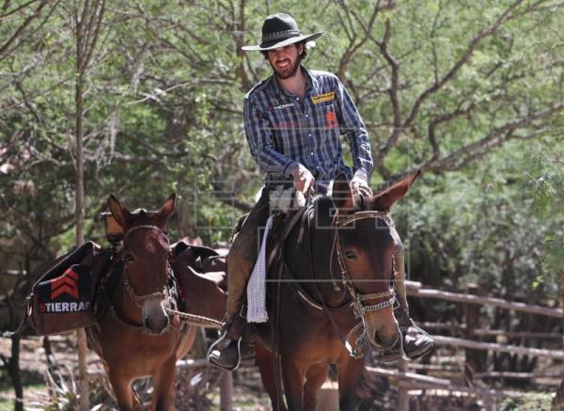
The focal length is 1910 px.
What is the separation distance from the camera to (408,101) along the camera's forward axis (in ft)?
81.2

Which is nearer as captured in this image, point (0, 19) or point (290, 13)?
point (0, 19)

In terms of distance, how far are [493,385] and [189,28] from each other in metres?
8.25

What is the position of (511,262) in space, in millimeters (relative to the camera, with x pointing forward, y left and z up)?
(29859, -3591, -896)

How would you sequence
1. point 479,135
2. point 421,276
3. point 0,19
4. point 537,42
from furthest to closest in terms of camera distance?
point 421,276
point 479,135
point 537,42
point 0,19

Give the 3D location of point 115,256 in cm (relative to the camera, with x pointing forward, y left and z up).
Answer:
(1548, 135, -41)

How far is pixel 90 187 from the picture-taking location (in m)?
25.5

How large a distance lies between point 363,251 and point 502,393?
1088cm

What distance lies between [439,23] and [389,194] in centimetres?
1285

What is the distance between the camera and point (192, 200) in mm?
22797

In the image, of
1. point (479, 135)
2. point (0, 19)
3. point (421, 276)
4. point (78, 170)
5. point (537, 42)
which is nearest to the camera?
point (0, 19)

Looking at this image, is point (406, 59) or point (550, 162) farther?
point (406, 59)

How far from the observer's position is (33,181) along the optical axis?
24.9 m

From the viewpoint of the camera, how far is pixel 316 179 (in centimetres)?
1285

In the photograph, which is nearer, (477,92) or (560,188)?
(560,188)

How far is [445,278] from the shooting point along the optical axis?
3247cm

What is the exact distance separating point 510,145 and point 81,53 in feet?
37.7

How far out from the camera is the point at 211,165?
22.7 m

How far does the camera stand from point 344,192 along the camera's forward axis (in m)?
11.1

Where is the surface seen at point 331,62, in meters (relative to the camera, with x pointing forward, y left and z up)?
(22.36, -0.58, 1.67)

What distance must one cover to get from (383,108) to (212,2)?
5085 mm

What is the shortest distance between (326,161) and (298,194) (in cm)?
63

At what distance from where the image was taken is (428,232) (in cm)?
2989
